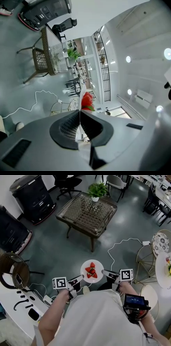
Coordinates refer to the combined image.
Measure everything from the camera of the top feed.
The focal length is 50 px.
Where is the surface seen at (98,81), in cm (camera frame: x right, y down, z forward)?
(129.0, -37.0, 510.4)

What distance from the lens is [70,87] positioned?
2.795 m

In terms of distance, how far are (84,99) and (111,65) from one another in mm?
6222

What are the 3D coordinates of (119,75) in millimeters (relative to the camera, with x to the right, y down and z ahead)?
(3685, -1051, 5157)

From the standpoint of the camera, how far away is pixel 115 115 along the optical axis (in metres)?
4.480

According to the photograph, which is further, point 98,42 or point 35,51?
point 98,42

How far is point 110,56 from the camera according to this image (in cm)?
496.5

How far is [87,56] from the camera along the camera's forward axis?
4514mm

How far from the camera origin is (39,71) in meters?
0.526

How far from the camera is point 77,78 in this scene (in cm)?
264.6

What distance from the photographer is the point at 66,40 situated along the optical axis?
257.9cm

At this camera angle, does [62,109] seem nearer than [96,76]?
Yes

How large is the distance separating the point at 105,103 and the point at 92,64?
4497mm

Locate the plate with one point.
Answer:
[80,103]

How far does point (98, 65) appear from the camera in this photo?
15.618ft

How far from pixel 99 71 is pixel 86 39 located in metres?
3.818

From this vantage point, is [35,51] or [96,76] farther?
[96,76]

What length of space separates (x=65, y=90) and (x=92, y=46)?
4769 millimetres
